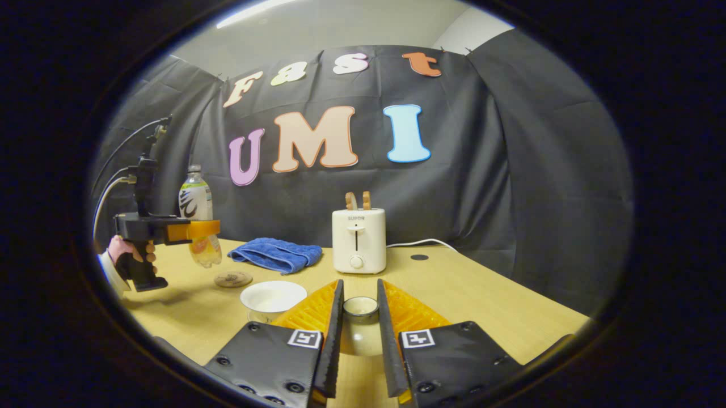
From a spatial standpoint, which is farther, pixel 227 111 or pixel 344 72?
pixel 227 111

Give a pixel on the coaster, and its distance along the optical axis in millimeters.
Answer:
[233,279], 329 millimeters

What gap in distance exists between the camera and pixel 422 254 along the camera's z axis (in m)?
0.604

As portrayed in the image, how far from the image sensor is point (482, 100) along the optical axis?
60.8 centimetres

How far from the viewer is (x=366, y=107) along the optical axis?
2.410 feet

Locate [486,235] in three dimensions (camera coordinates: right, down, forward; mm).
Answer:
(533, 134, 656)

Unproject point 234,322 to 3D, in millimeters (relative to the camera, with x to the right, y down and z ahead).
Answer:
(-201, 202, 172)

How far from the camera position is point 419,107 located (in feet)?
2.312

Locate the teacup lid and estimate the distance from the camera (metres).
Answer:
[359,309], 0.114 metres

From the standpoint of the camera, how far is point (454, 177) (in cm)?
67.8

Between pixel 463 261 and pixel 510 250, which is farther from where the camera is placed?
pixel 510 250

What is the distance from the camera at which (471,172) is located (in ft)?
2.183

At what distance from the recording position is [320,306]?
9.9 cm

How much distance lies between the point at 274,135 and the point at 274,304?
2.903ft

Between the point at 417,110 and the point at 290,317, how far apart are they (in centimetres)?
90.7

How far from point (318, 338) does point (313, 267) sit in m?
0.477

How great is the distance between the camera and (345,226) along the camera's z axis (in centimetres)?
44.1

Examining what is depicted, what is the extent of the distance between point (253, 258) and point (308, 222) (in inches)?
14.31

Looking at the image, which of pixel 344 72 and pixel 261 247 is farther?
pixel 344 72
